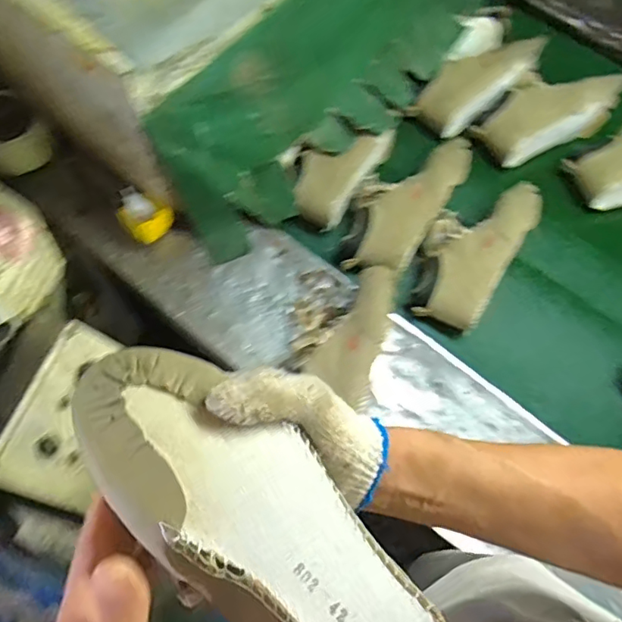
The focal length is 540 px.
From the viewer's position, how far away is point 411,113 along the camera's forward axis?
1.034 meters

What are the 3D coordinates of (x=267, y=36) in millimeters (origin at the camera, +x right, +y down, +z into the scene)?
(-65, -403, 777)

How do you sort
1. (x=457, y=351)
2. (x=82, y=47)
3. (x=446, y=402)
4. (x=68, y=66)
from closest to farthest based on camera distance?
(x=82, y=47) → (x=68, y=66) → (x=446, y=402) → (x=457, y=351)

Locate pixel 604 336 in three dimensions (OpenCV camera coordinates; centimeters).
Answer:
(50.2, 4.4, 95.8)

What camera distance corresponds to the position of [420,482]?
35.7cm

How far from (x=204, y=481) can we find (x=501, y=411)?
65.4cm

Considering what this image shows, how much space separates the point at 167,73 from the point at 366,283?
0.403 m

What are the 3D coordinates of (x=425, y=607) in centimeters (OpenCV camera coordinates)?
(6.7, 17.6, 32.7)

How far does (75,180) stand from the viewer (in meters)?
0.944

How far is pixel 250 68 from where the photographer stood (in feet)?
2.491

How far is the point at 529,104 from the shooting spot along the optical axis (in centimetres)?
102.7

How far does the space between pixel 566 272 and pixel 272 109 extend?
588 millimetres

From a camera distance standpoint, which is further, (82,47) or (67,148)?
(67,148)

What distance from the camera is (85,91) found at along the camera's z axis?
2.298 ft

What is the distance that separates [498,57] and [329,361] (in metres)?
0.731

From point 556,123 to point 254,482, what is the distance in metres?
0.981

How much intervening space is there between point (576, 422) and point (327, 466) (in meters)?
0.706

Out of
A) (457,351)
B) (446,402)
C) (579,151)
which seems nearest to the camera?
(446,402)

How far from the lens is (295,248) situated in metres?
0.904

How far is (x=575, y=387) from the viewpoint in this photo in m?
0.919

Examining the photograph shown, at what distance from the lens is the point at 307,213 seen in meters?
0.932

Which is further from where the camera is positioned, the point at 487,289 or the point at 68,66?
the point at 487,289

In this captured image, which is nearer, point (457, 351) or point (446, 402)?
point (446, 402)
